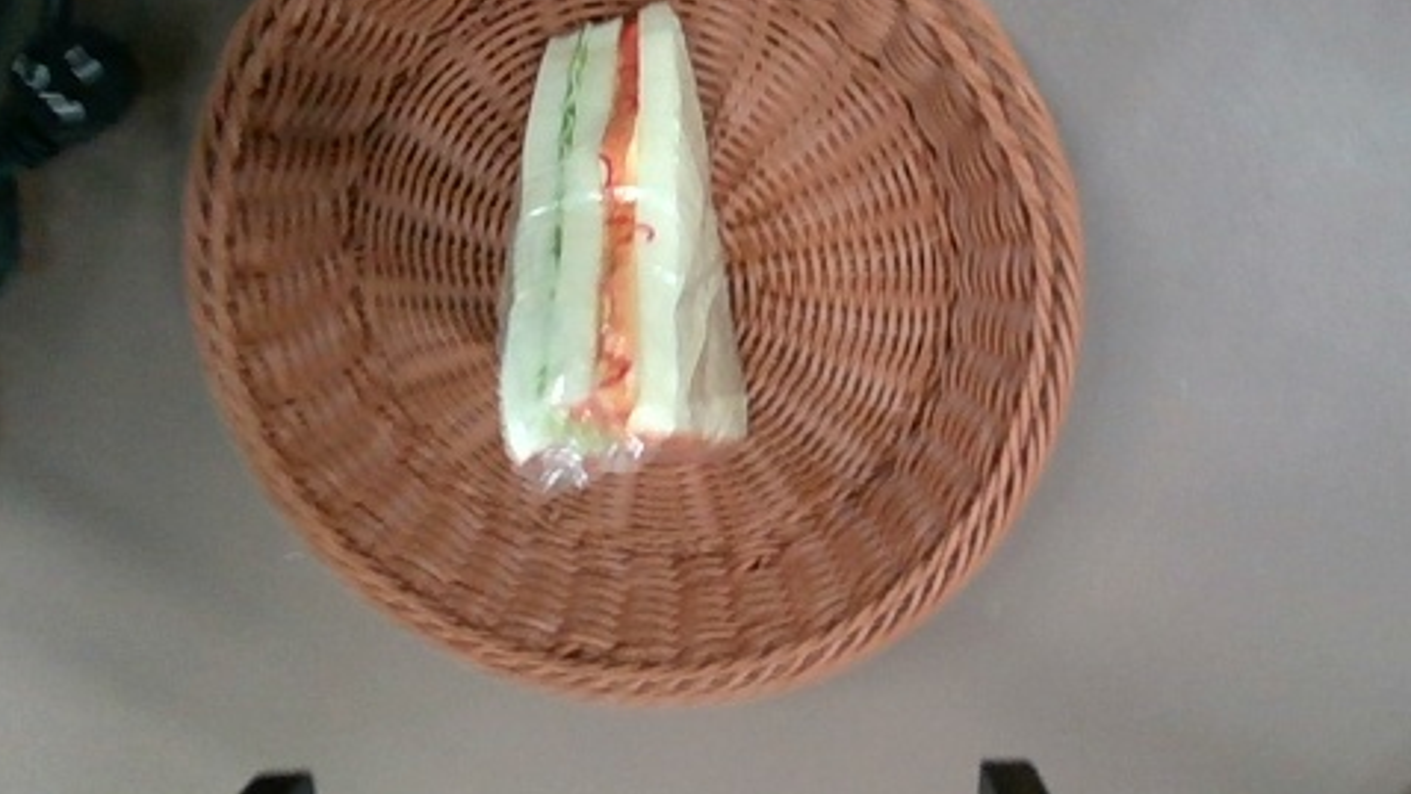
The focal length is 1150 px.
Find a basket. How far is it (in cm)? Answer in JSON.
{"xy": [981, 255], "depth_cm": 38.6}
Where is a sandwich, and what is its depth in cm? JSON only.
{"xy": [618, 270], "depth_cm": 31.9}
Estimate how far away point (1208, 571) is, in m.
0.442
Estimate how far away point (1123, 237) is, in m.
0.406
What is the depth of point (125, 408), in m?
0.449
